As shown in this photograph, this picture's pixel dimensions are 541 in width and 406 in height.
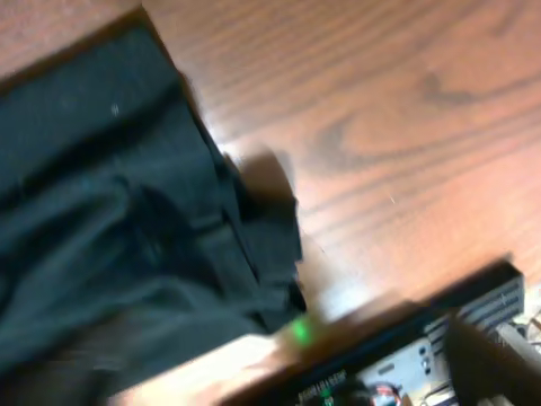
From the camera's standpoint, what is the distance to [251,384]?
31.8 centimetres

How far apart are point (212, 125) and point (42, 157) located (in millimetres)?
85

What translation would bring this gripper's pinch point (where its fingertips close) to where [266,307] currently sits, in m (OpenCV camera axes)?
(-0.005, 0.033, 0.141)

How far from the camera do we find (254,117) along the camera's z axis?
0.203 meters

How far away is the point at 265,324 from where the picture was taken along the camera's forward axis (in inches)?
10.34

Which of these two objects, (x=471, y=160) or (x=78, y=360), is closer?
(x=78, y=360)

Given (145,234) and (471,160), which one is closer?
(145,234)

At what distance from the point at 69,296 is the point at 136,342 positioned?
65mm

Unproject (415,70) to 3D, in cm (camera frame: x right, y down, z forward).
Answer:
(8.6, -7.9, 21.3)

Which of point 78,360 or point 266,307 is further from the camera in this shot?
point 266,307

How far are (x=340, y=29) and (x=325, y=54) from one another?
0.048 ft

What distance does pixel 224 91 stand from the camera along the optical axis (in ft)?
0.631

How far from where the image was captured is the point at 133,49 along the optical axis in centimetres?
17.0

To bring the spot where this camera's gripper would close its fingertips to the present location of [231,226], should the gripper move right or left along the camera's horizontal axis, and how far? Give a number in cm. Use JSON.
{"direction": "left", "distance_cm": 2.4}

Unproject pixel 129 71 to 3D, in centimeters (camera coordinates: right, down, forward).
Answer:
(-6.6, -6.2, 17.3)

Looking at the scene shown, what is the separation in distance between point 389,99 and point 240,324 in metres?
0.179

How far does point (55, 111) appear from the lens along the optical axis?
0.572 ft

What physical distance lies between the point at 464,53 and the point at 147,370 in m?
0.302

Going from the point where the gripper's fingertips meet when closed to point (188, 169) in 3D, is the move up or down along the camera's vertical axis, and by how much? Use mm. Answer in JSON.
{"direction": "up", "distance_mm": 52}

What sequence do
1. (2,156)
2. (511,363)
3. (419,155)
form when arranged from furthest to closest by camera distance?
(419,155) > (2,156) > (511,363)

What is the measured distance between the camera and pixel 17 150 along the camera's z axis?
0.178 metres

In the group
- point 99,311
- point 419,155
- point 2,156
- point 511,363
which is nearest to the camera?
point 511,363

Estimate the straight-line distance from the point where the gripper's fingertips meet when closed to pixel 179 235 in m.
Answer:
0.120

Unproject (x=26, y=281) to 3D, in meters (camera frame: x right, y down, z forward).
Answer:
(-0.131, 0.042, 0.200)

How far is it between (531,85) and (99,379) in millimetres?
291

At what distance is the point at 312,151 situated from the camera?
0.222m

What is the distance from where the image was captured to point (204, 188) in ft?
0.664
